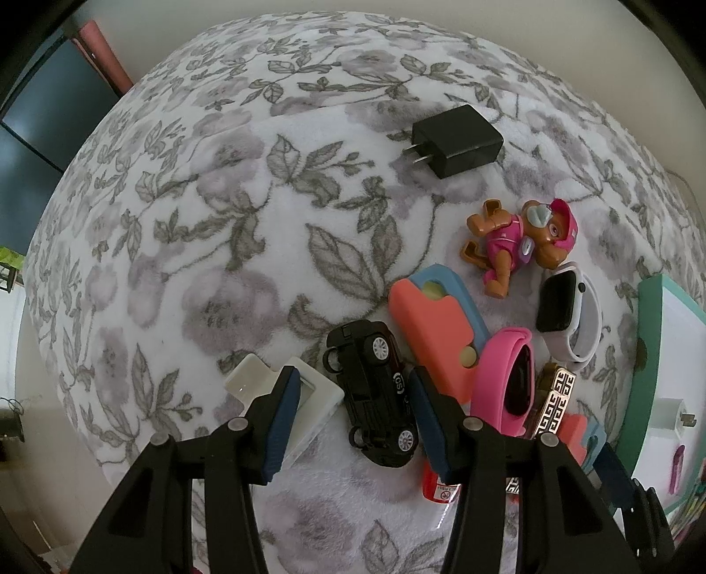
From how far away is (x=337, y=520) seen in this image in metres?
0.12

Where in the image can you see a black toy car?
[375,398]

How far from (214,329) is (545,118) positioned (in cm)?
34.4

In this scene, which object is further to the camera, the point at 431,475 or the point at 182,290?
the point at 182,290

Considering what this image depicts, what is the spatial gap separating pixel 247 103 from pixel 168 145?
0.307 feet

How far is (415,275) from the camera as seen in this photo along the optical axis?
132 millimetres

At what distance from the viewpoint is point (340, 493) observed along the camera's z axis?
0.422 ft

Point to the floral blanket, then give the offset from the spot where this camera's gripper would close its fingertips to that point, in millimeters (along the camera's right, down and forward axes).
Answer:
(230, 230), offset (-82, -84, 35)

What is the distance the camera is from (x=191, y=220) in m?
0.17

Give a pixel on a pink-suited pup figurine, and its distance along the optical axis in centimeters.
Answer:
(512, 245), 12.7 centimeters

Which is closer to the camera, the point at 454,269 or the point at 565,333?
the point at 565,333

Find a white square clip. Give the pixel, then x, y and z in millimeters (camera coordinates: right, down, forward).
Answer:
(321,405), at (-14, 45, 114)

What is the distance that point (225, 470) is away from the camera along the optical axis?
0.180 feet

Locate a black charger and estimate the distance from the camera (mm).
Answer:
[457, 139], 140 mm

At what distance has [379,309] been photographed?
149 millimetres

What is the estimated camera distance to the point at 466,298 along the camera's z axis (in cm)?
12.9

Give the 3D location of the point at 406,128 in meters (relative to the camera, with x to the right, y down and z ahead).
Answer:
(0.041, -0.134, 0.173)

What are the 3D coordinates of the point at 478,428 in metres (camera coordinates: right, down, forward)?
(0.039, 0.038, 0.071)

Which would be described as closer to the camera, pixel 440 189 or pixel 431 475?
pixel 431 475

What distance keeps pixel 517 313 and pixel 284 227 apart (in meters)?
0.15

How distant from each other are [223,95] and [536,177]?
0.32 m

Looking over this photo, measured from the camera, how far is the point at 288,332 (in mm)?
149
